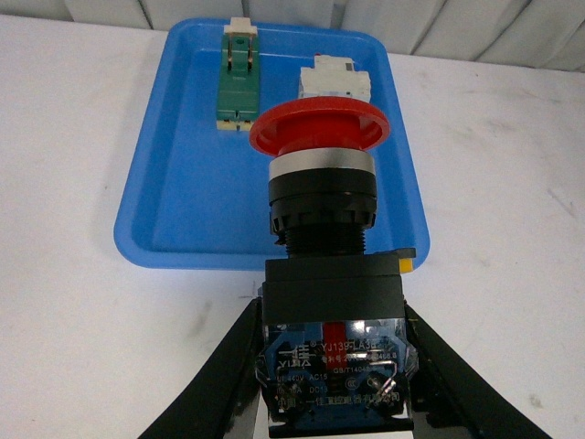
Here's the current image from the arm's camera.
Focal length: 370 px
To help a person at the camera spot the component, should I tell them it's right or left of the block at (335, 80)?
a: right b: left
b
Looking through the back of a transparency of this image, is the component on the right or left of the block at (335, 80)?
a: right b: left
a
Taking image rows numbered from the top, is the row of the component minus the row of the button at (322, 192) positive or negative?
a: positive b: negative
b
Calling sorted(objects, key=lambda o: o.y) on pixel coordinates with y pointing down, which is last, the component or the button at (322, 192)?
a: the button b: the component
a
